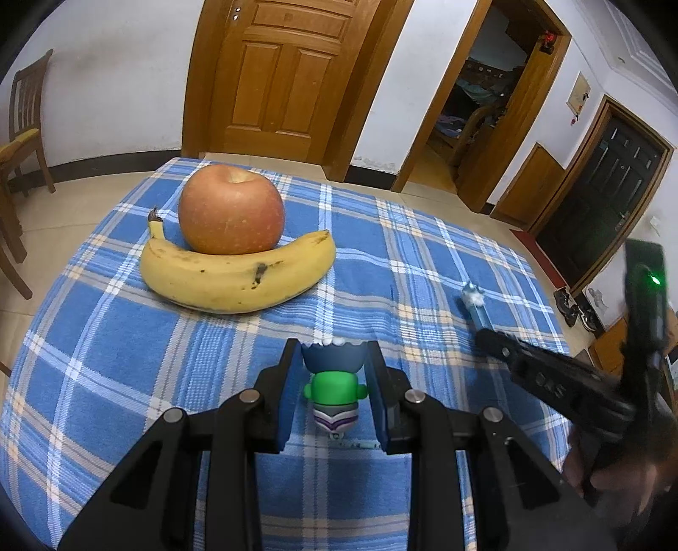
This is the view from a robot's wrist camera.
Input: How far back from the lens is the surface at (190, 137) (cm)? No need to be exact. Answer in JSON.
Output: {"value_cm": 109}
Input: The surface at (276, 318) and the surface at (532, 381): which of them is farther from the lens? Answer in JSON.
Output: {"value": "surface at (276, 318)"}
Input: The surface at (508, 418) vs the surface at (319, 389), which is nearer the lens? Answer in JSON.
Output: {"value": "surface at (508, 418)"}
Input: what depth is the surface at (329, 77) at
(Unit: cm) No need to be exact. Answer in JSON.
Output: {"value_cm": 118}
